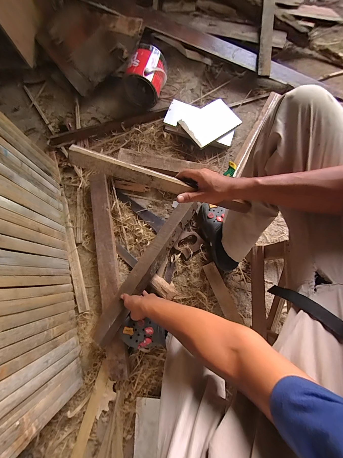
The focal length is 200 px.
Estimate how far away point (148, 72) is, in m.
0.739
